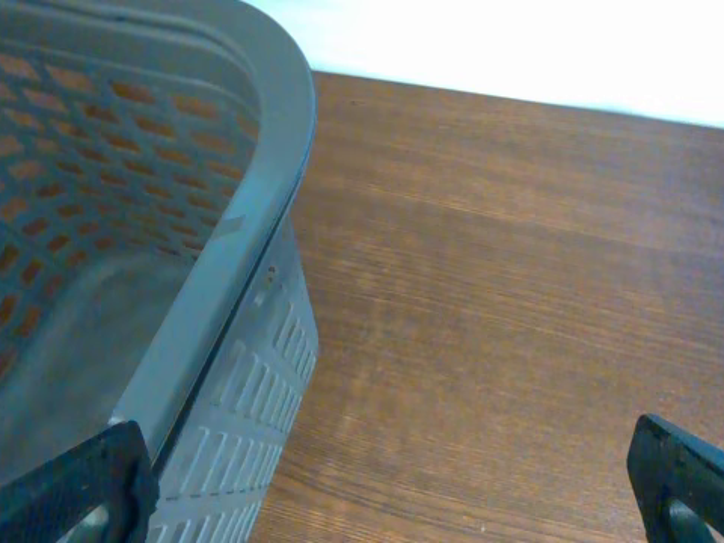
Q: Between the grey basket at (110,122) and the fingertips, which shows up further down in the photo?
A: The fingertips.
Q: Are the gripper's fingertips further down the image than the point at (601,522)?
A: No.
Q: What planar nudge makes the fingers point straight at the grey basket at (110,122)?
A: 15.8 centimetres left, 2.8 centimetres up.
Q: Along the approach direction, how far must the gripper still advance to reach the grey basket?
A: Approximately 21.2 centimetres.
